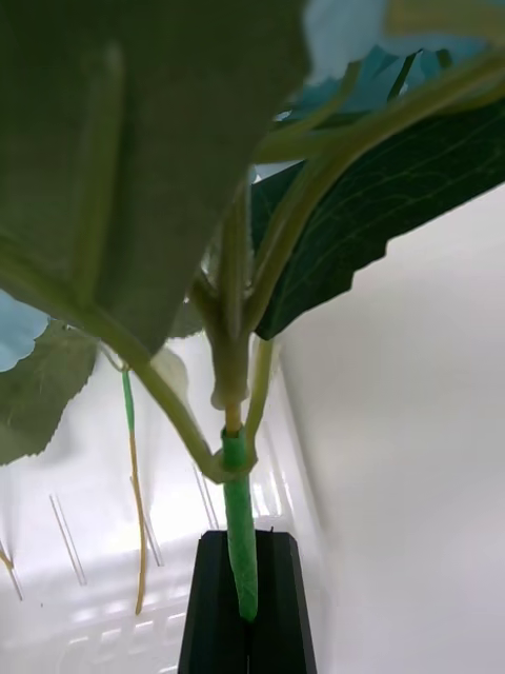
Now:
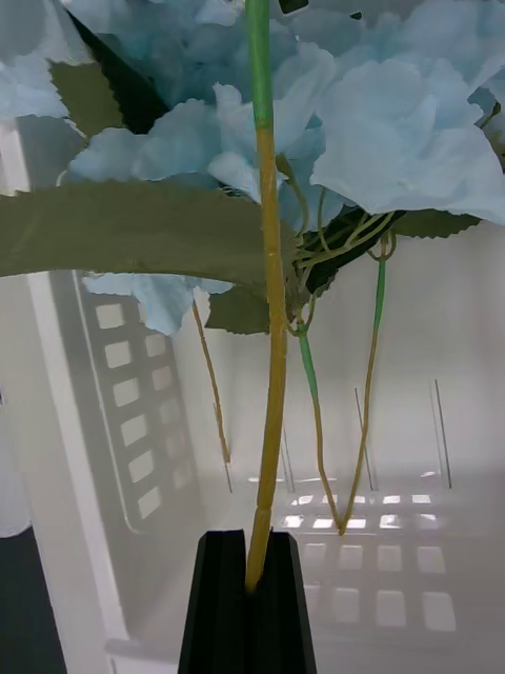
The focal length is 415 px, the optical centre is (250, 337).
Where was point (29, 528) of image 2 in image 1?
out of view
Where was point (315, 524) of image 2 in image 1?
[111, 609]
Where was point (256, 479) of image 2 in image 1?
[45, 579]
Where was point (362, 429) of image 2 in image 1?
[143, 512]
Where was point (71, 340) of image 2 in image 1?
out of view
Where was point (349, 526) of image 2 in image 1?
[144, 603]
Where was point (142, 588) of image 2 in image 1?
out of view
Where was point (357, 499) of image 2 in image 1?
[148, 578]
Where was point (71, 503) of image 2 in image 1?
out of view
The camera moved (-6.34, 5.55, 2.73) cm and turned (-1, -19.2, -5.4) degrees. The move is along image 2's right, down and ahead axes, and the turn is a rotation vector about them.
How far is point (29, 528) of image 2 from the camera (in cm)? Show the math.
Match in image 1: out of view, so can't triangulate
Depth by eye ≈ 41.0 cm
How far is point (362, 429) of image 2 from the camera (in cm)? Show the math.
Match in image 1: (143, 512)
Lens distortion: small
Without the rotation = (143, 512) rotated by (1, 19.2, 5.4) degrees = (270, 494)
Parallax in x = 270 - 362 = -92 px
Pixels from centre = 270 - 250 = 20 px
Depth = (focal length · move right - pixels from centre · move ahead) / parallax = (415 · (-6.34) - 20 · 2.73) / (-92) = (-2631.1 - 54.6) / (-92) = -2685.7 / (-92) = 29.2 cm
